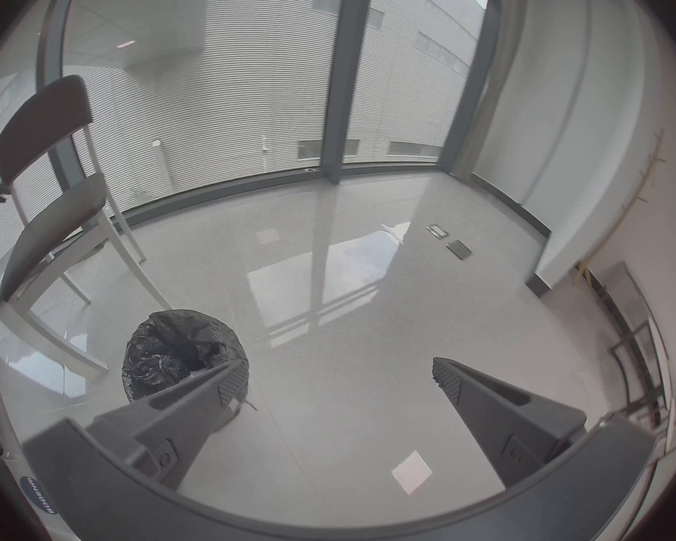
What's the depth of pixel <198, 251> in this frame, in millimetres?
740
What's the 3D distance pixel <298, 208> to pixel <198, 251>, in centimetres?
54.5
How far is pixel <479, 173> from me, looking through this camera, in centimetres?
179.9
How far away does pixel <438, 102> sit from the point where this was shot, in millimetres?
1307
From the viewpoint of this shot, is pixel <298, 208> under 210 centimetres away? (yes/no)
Yes
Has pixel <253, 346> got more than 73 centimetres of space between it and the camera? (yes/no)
No
